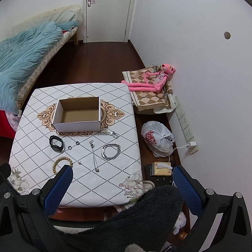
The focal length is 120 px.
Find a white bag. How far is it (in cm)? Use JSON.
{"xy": [157, 138], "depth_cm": 77.4}
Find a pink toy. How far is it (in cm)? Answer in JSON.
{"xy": [161, 84], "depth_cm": 81.3}
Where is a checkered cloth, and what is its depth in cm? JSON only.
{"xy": [148, 96], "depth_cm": 90.1}
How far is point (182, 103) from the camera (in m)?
0.756
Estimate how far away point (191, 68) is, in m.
0.592
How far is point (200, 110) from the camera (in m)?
0.590
